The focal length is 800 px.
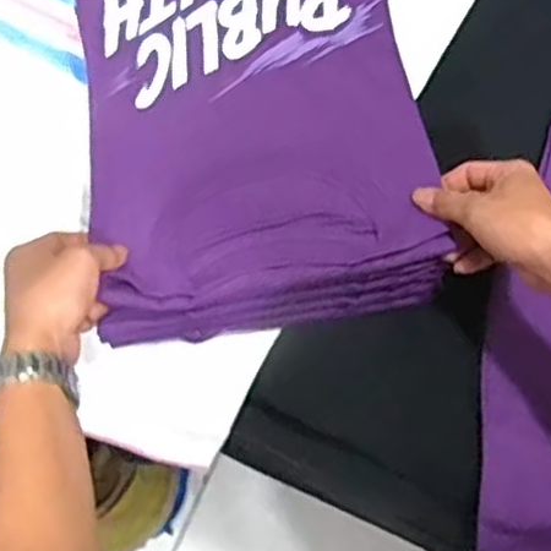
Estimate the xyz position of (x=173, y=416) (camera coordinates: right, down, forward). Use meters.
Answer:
(-0.091, 0.123, 0.747)

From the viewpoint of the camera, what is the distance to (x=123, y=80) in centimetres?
68.8

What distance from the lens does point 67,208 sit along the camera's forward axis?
0.818 m

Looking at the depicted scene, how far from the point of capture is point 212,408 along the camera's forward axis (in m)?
0.739

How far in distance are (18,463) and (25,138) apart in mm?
437

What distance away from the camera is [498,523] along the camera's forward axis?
0.658 m

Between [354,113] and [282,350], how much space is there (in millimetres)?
212

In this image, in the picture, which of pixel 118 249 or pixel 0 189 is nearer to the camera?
pixel 118 249

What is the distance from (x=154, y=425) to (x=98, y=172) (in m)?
0.241

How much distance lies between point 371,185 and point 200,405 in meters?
0.258

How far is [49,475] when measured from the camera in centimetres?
46.9

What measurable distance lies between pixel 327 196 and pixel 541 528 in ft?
1.001

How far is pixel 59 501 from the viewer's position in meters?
0.464

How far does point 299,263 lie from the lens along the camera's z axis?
2.022 feet

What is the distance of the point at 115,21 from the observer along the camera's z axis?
2.302 ft

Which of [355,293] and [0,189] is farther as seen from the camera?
[0,189]

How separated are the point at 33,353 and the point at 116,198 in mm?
172

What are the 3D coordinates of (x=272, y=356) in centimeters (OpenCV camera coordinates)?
(-0.2, 6.7, 70.4)

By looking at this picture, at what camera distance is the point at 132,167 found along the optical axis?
654 mm

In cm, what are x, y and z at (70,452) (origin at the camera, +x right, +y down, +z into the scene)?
(-11.9, 10.0, 48.8)
